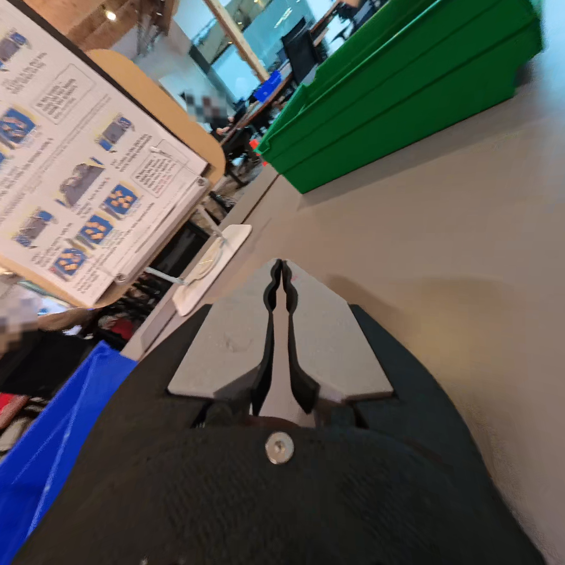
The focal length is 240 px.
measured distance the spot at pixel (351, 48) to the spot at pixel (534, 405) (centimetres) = 49.7
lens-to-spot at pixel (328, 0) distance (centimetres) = 493.1
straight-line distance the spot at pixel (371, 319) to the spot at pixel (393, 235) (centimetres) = 15.2
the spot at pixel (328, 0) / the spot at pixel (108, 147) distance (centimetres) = 738.5
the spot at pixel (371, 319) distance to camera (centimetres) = 8.9
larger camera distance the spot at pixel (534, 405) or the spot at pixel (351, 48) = spot at pixel (351, 48)
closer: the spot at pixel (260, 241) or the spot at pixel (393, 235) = spot at pixel (393, 235)
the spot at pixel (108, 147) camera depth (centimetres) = 34.9
